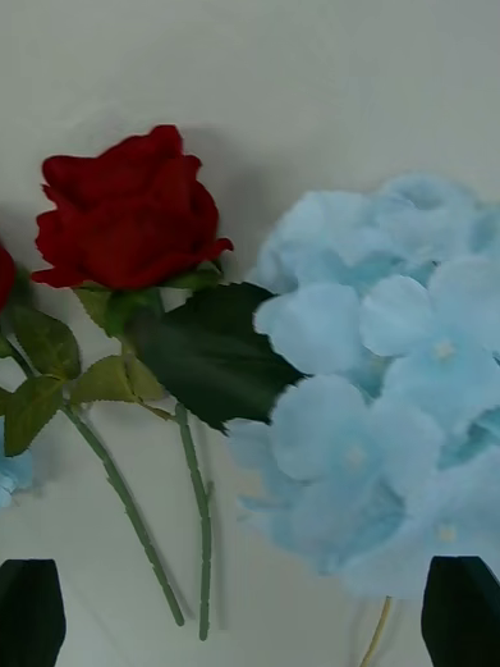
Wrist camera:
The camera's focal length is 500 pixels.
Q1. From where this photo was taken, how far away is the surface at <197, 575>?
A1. approx. 329 millimetres

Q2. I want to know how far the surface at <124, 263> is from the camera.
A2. approx. 205 millimetres

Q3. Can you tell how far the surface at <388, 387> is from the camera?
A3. approx. 138 millimetres

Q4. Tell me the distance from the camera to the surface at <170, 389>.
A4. approx. 219 millimetres

